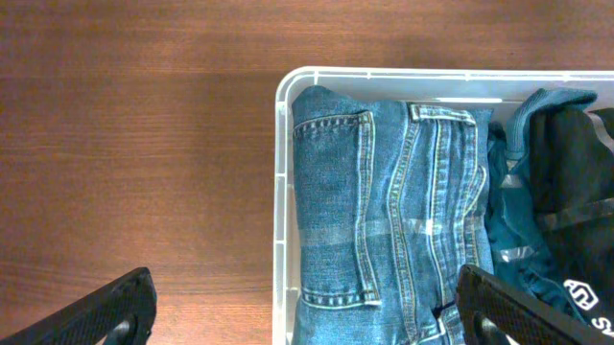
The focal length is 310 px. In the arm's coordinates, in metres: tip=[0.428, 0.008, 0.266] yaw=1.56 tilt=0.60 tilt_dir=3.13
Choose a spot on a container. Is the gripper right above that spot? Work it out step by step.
Container: pixel (461, 89)
Spot straight below the gripper: (308, 247)
Error right in the picture ≈ 0.134 m
Error up in the picture ≈ 0.133 m
Picture right, in the arm's axes = (cos(yaw), sin(yaw)) = (cos(1.56), sin(1.56)) = (0.011, 1.000)
Picture up, in the arm's axes = (-sin(yaw), cos(yaw)) = (-1.000, 0.011)
Move = error right · picture right + error up · picture up = 0.134 · (0.011, 1.000) + 0.133 · (-1.000, 0.011) = (-0.132, 0.135) m
Target = tip + move = (0.428, 0.008) + (-0.132, 0.135) = (0.296, 0.143) m
Length of the move = √((-0.132)² + 0.135²) = 0.189 m
Lined up (within 0.02 m)? 0.189 ≥ 0.02, so no
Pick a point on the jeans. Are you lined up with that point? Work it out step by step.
Jeans: pixel (390, 172)
Spot straight below the gripper: (308, 247)
Error right in the picture ≈ 0.069 m
Error up in the picture ≈ 0.060 m
Picture right, in the arm's axes = (cos(yaw), sin(yaw)) = (cos(1.56), sin(1.56)) = (0.011, 1.000)
Picture up, in the arm's axes = (-sin(yaw), cos(yaw)) = (-1.000, 0.011)
Move = error right · picture right + error up · picture up = 0.069 · (0.011, 1.000) + 0.060 · (-1.000, 0.011) = (-0.059, 0.070) m
Target = tip + move = (0.428, 0.008) + (-0.059, 0.070) = (0.369, 0.078) m
Length of the move = √((-0.059)² + 0.070²) = 0.092 m
Lined up (within 0.02 m)? 0.092 ≥ 0.02, so no
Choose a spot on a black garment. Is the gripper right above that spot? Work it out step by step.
Black garment: pixel (572, 133)
Spot straight below the gripper: (308, 247)
Error right in the picture ≈ 0.225 m
Error up in the picture ≈ 0.093 m
Picture right, in the arm's axes = (cos(yaw), sin(yaw)) = (cos(1.56), sin(1.56)) = (0.011, 1.000)
Picture up, in the arm's axes = (-sin(yaw), cos(yaw)) = (-1.000, 0.011)
Move = error right · picture right + error up · picture up = 0.225 · (0.011, 1.000) + 0.093 · (-1.000, 0.011) = (-0.091, 0.226) m
Target = tip + move = (0.428, 0.008) + (-0.091, 0.226) = (0.337, 0.234) m
Length of the move = √((-0.091)² + 0.226²) = 0.244 m
Lined up (within 0.02 m)? 0.244 ≥ 0.02, so no
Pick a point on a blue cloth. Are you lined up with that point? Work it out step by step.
Blue cloth: pixel (525, 267)
Spot straight below the gripper: (308, 247)
Error right in the picture ≈ 0.208 m
Error up in the picture ≈ -0.025 m
Picture right, in the arm's axes = (cos(yaw), sin(yaw)) = (cos(1.56), sin(1.56)) = (0.011, 1.000)
Picture up, in the arm's axes = (-sin(yaw), cos(yaw)) = (-1.000, 0.011)
Move = error right · picture right + error up · picture up = 0.208 · (0.011, 1.000) + (-0.025) · (-1.000, 0.011) = (0.027, 0.208) m
Target = tip + move = (0.428, 0.008) + (0.027, 0.208) = (0.455, 0.216) m
Length of the move = √(0.027² + 0.208²) = 0.210 m
Lined up (within 0.02 m)? 0.210 ≥ 0.02, so no
